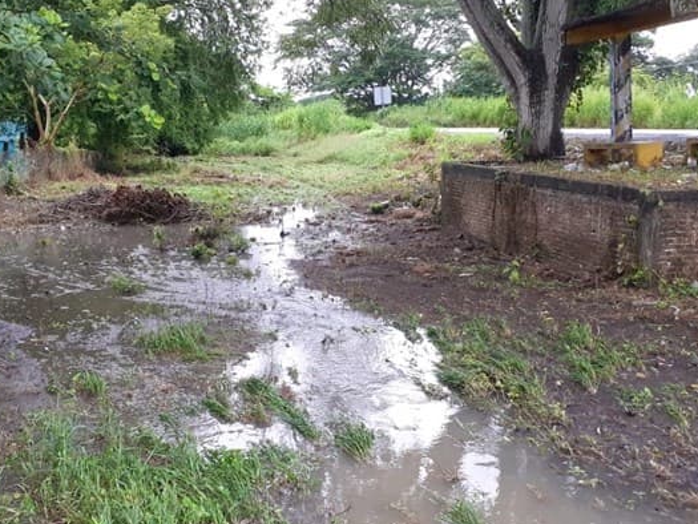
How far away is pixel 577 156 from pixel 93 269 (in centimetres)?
673

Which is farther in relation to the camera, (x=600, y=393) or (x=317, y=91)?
(x=317, y=91)

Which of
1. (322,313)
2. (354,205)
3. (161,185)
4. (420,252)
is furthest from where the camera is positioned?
(161,185)

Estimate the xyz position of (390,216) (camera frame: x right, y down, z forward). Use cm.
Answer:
(68, -77, 1280)

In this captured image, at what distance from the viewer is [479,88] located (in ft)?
124

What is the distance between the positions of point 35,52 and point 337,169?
17.6 meters

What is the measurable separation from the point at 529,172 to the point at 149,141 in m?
17.2

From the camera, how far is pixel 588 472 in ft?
13.5

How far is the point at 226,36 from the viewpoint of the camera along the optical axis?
61.8 feet

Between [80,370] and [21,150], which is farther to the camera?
[21,150]

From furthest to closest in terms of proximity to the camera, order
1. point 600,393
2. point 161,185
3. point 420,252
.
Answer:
point 161,185
point 420,252
point 600,393

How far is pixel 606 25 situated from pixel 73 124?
14287 millimetres

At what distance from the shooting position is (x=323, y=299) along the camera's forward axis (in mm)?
7619

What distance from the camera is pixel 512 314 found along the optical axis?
676cm

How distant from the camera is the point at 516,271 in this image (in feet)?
26.1

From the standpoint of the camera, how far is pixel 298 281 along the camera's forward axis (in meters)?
8.46

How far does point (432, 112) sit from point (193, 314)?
2352 centimetres

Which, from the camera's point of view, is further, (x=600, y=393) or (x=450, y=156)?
(x=450, y=156)

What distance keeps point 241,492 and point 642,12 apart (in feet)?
24.5

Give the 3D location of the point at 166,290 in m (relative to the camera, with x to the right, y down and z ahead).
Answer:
(-1.95, 0.31, 8.08)

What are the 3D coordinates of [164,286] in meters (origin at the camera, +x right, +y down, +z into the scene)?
(-2.03, 0.27, 8.28)

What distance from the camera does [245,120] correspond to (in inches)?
1326

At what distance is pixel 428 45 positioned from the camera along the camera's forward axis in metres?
43.3
